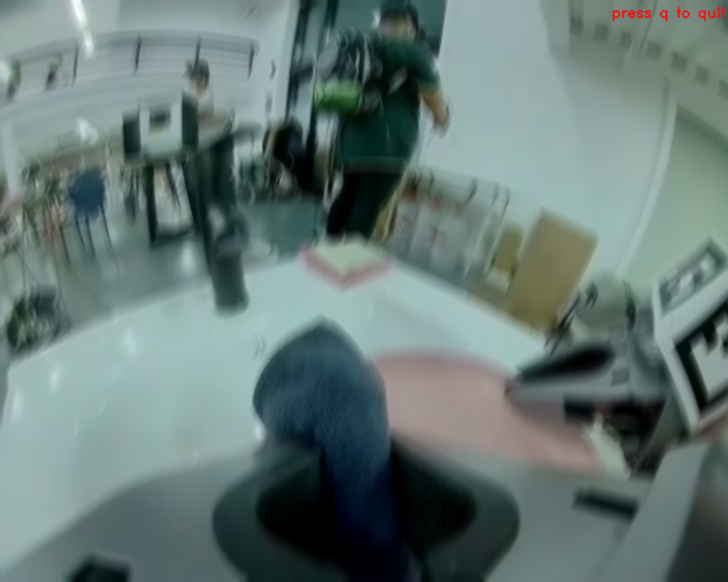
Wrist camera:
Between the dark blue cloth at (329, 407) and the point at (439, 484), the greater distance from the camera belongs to the dark blue cloth at (329, 407).
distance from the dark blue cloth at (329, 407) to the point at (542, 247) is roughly 2671 mm
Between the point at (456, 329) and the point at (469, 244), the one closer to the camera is the point at (456, 329).
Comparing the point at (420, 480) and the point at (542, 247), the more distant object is the point at (542, 247).
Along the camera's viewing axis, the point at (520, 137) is 1857 mm out.
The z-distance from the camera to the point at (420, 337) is 287 mm.
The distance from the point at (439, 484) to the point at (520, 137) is 2892 mm.
